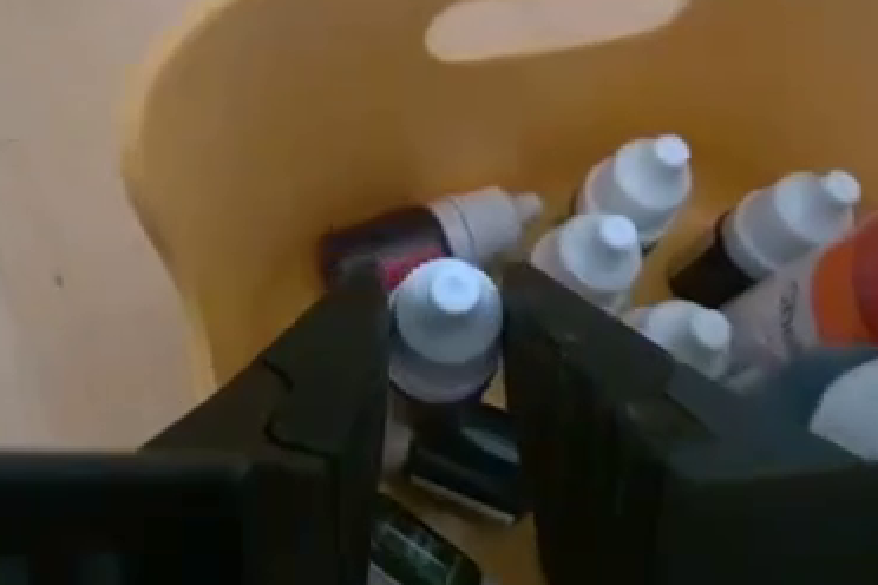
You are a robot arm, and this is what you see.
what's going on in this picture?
a black gripper is closing around a small white-capped bottle in a yellowish-orange container with several similar bottles.
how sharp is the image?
it's fairly soft and a bit blurry.
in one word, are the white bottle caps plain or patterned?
plain
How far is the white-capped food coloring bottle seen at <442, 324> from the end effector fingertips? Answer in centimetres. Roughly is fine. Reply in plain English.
Something like 1 cm.
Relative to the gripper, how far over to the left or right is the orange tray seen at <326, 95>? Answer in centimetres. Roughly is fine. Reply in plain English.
Something like 2 cm to the left.
